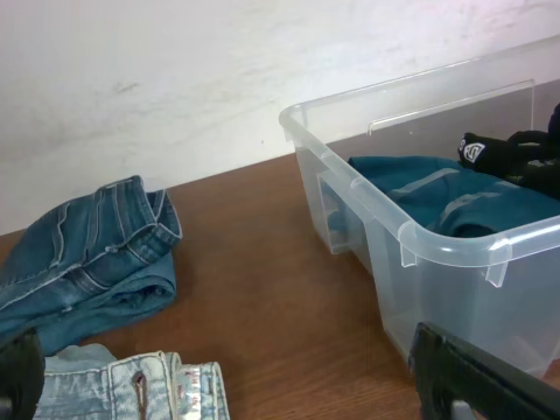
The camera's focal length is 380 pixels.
Query: Judging by the picture, is the container at (502, 286) right of the gripper or left of it?
Result: Right
Query: On screen, relative to the container at (502, 286), is the teal garment at (460, 202) up or down?
Result: Up
Query: Is the claw currently positioned left of the teal garment at (460, 202)? Reply YES or NO.
Result: YES
Query: The teal garment at (460, 202) is fixed. To meet it, should the container at (502, 286) go farther from the camera or closer to the camera? Reply with one of those two words.
Result: Farther
